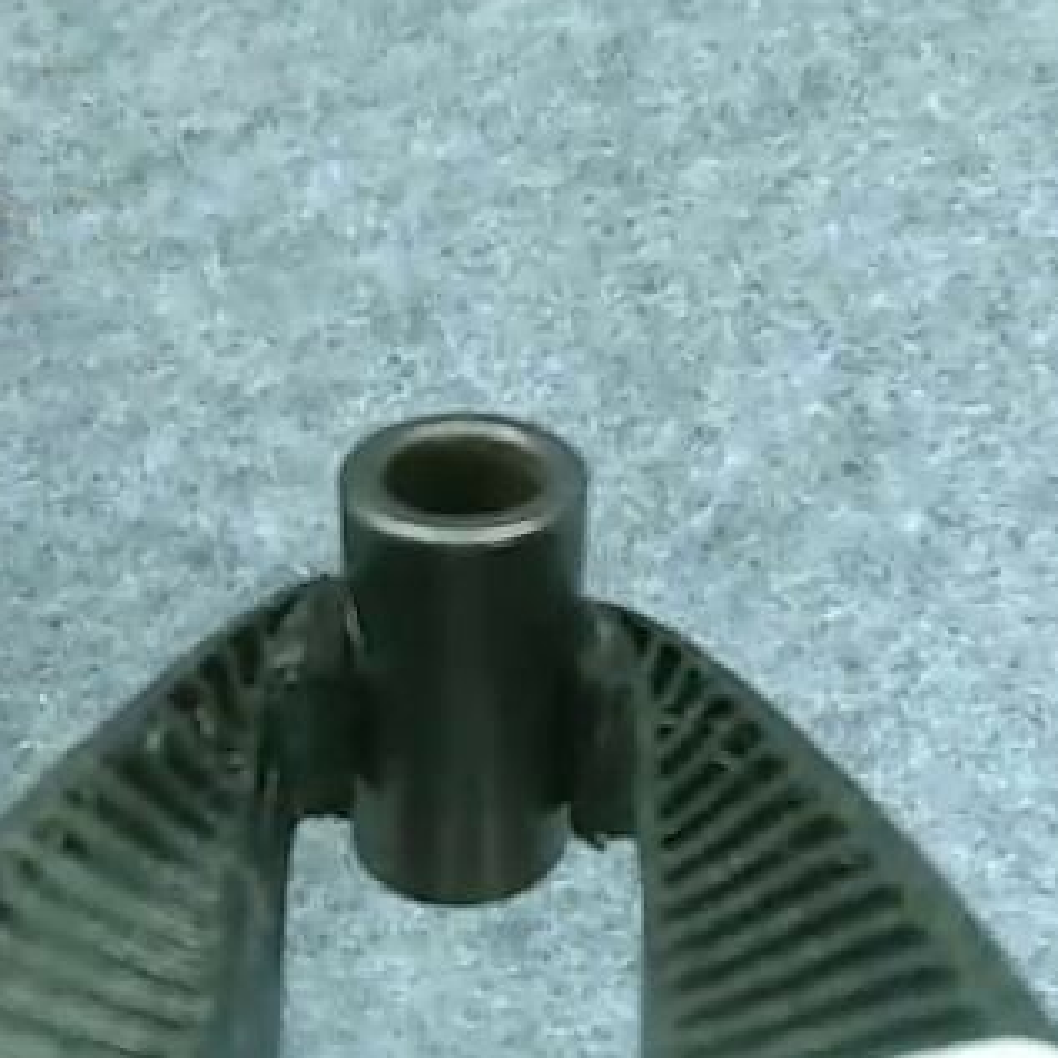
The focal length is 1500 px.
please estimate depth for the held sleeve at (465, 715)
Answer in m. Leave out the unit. 0.109
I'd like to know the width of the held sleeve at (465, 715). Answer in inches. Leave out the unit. 0.7
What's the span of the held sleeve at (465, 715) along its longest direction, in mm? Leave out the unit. 38
